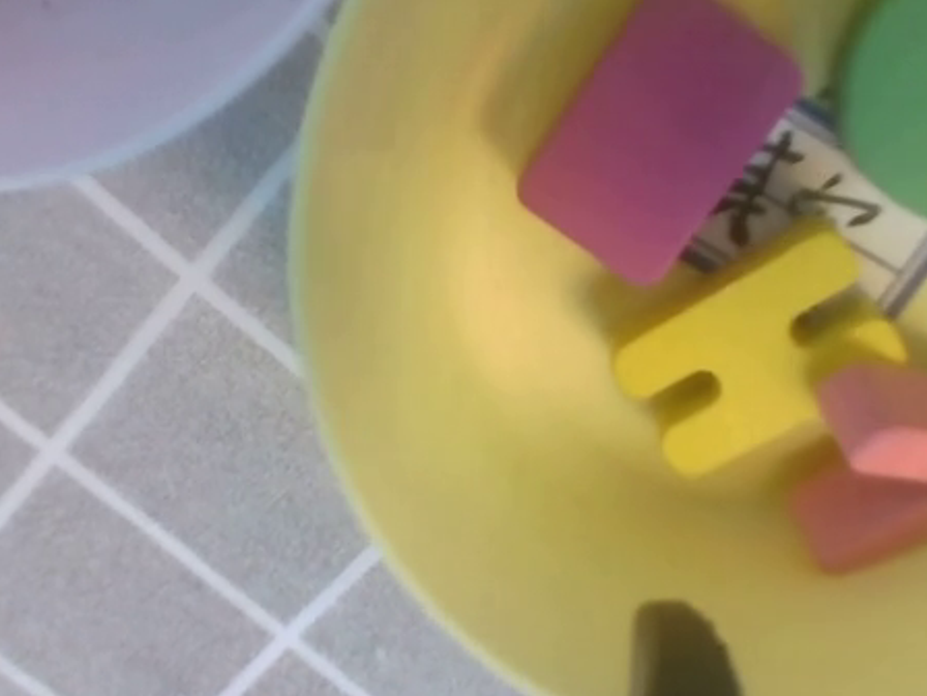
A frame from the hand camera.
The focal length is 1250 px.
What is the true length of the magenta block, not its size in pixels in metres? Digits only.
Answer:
0.03
